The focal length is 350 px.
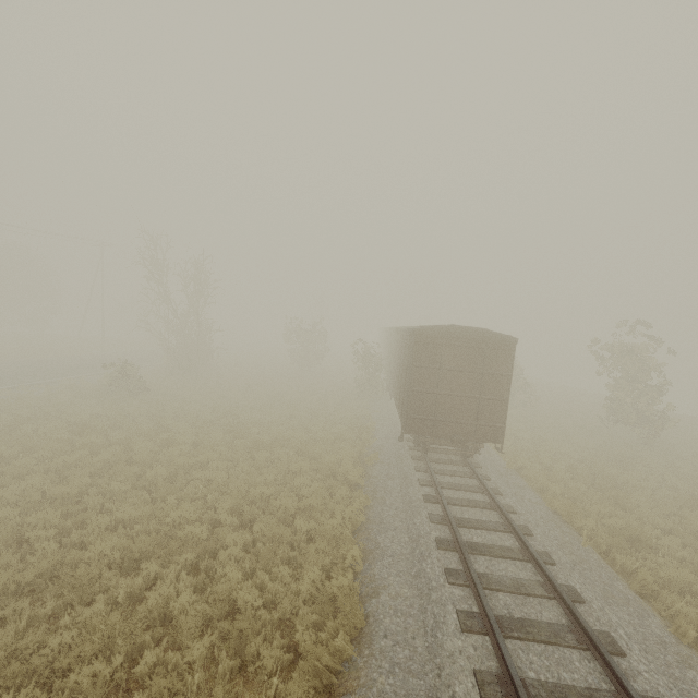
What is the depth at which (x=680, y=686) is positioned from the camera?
5160mm

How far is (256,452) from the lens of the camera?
43.6ft

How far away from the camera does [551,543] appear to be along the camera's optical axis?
27.5 ft

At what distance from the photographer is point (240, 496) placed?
30.0 feet

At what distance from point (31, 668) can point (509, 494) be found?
11.0 m

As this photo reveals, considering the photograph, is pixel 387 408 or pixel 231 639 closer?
pixel 231 639

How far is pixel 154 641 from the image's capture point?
5.58 meters

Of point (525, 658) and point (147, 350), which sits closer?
point (525, 658)

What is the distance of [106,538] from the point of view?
736 cm

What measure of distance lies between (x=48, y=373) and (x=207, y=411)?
13.8 m

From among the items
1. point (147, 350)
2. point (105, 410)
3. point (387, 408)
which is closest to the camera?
point (105, 410)

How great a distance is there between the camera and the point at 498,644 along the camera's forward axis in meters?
5.16

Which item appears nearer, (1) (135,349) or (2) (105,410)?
(2) (105,410)

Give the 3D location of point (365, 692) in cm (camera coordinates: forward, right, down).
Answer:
(471, 23, 463)

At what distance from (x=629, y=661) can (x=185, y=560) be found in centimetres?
795

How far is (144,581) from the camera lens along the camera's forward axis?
685 cm

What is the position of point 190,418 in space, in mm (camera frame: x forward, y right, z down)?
(15859, -7211, 3147)

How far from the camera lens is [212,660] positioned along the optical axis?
5.43 metres

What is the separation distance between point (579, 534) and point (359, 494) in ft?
20.2

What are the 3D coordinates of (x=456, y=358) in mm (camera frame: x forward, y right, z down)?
(11898, 3662, 316)

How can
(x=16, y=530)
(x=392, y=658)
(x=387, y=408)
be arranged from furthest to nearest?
(x=387, y=408) → (x=16, y=530) → (x=392, y=658)

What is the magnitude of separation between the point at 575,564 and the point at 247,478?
8.72 meters
